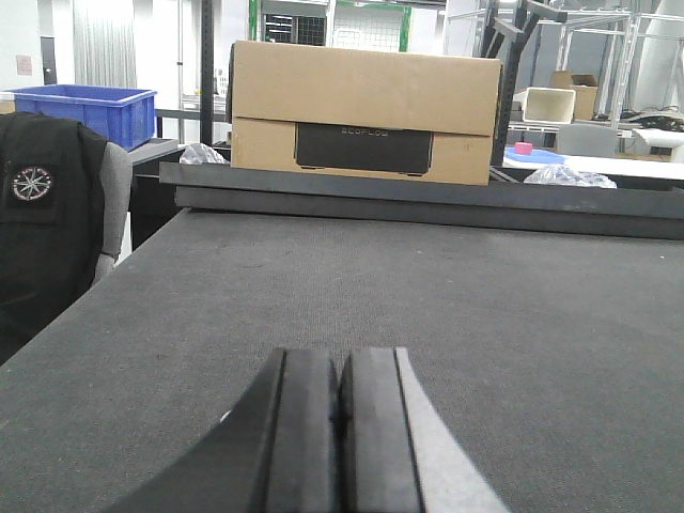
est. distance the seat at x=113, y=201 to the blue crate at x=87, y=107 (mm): 546
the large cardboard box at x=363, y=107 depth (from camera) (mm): 918
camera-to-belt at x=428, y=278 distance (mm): 677
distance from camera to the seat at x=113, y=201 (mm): 1127
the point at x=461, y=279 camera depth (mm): 680
